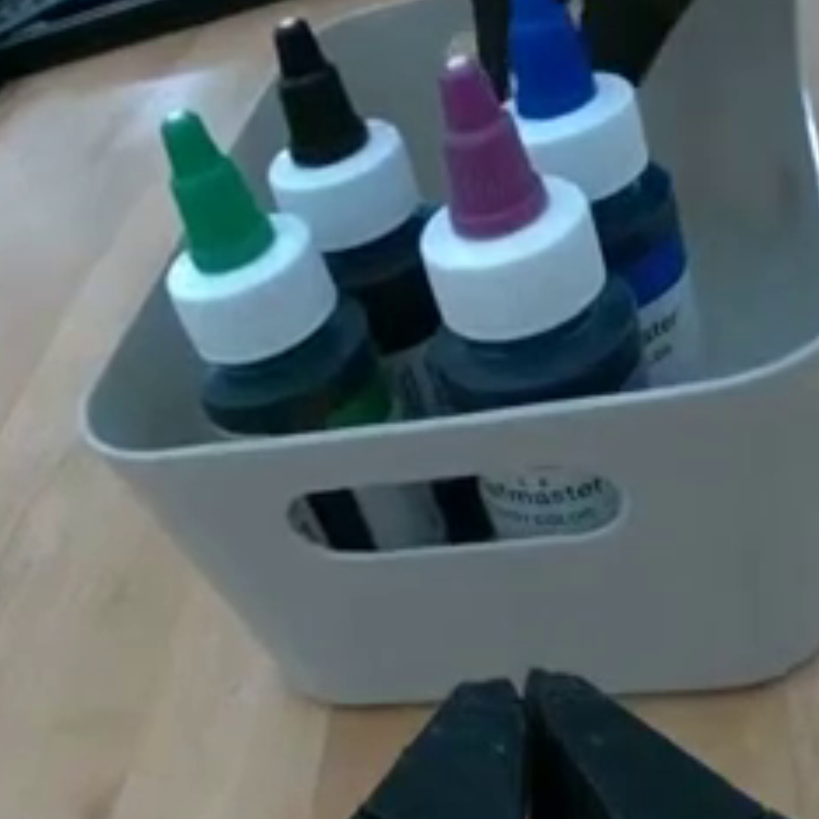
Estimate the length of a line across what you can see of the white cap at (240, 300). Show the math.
Physical span ~ 2.7 cm
Endpoints: (183, 327), (323, 262)
Span in pixels = sqrt((323 - 183)**2 + (327 - 262)**2) = 154 px
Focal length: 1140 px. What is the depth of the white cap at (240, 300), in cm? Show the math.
Distance = focal length * physical span / span in pixels = 1140 * 2.7 / 154 = 20.0 cm
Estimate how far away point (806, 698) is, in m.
0.215
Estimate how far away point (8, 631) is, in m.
0.306
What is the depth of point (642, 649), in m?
0.215
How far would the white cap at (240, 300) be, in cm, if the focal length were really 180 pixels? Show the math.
Distance = focal length * physical span / span in pixels = 180 * 2.7 / 154 = 3.2 cm
